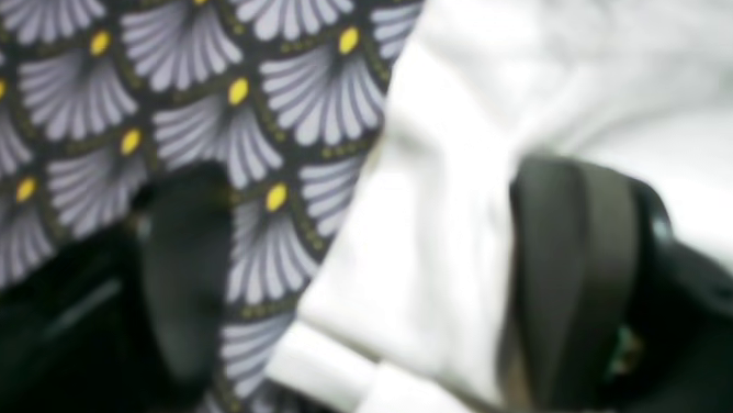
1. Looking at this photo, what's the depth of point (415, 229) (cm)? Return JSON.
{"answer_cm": 11.4}
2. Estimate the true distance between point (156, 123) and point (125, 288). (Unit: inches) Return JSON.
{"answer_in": 3.0}
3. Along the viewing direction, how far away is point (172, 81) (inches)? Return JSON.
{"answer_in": 5.8}
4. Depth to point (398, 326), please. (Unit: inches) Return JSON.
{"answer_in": 4.3}
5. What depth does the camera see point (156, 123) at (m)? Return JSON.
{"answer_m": 0.146}
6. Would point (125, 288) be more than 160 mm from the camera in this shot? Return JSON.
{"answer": false}
